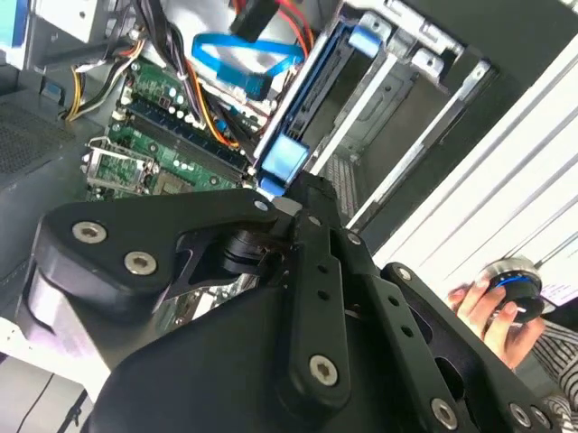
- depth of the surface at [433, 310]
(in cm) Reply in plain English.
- The surface at [433, 310] appears at a camera distance of 11 centimetres.
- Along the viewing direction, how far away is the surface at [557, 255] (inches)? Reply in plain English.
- Looking through the camera, the surface at [557, 255] is about 17 inches away.
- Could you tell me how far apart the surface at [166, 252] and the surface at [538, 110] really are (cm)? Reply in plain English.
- The distance from the surface at [166, 252] to the surface at [538, 110] is 40 centimetres.
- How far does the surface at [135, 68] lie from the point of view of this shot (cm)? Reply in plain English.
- The surface at [135, 68] is at a depth of 35 centimetres.
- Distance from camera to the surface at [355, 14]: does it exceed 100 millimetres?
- Yes
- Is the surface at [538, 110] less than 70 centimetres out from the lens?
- Yes
